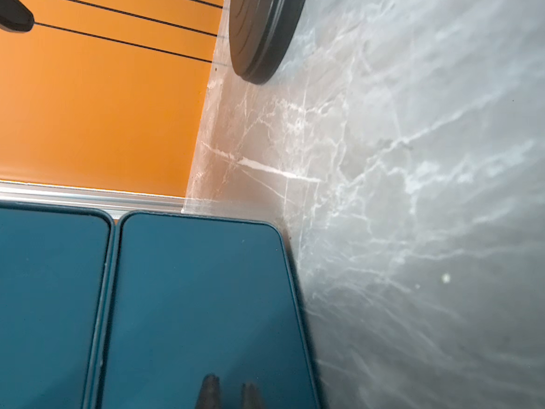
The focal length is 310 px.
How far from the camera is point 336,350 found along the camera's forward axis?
0.11 meters

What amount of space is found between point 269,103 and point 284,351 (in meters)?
0.14

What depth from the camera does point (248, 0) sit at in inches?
7.35

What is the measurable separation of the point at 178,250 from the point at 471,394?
10.0cm

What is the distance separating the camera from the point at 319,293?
12.2 cm

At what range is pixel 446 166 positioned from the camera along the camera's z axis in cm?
7.6

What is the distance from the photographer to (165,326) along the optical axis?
10.5 cm

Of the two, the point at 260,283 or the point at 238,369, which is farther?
the point at 260,283

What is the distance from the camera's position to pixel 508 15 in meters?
0.07

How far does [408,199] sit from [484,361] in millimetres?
37

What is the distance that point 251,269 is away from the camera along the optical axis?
131 millimetres

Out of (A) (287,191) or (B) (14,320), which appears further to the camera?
(A) (287,191)

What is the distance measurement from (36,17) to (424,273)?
1.696ft

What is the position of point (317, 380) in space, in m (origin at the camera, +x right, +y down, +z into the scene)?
(0.016, 0.062, 0.117)

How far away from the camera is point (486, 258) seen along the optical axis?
66mm

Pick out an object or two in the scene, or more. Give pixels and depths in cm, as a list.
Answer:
- drawer [194, 313]: 11.1 cm

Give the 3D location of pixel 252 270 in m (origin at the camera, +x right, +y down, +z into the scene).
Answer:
(-0.009, 0.026, 0.131)

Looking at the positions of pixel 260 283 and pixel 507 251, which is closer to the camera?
pixel 507 251
